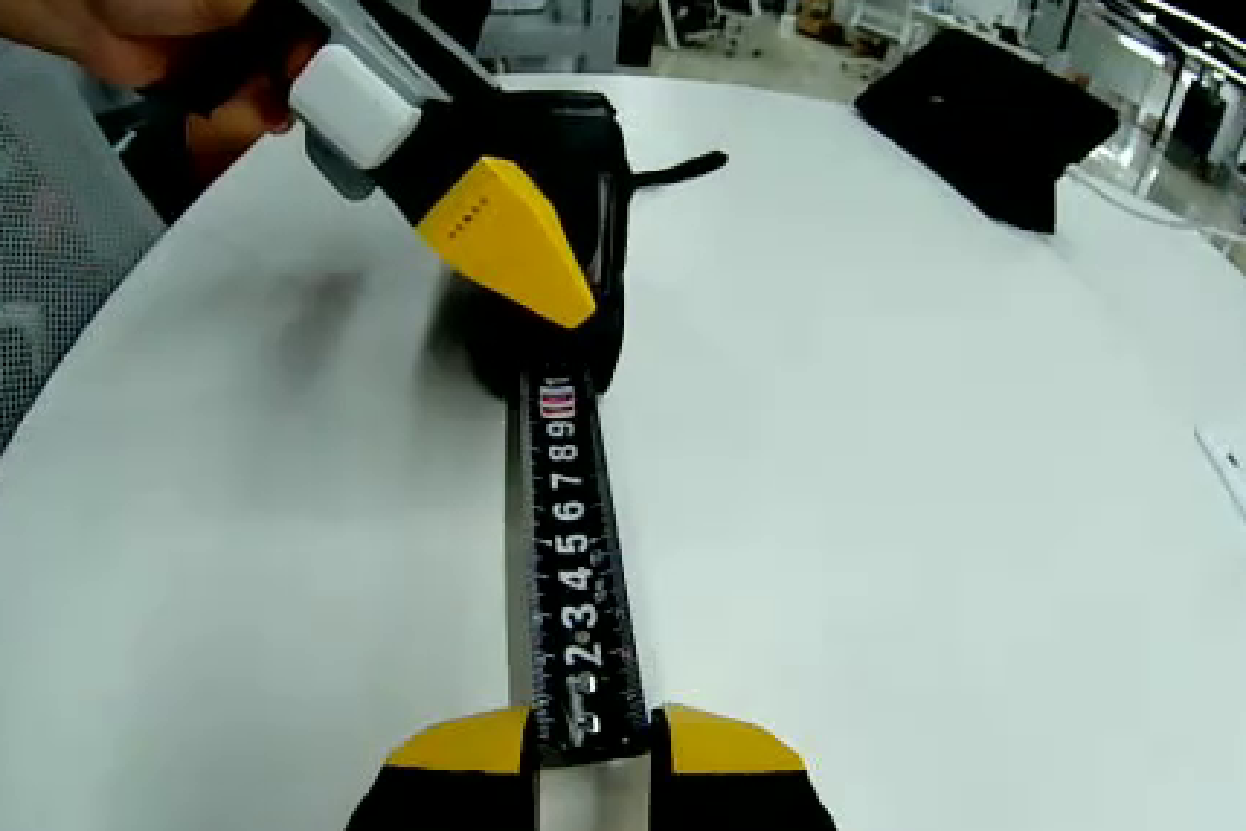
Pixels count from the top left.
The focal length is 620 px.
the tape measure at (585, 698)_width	2.3 cm
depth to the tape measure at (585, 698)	11.3 cm
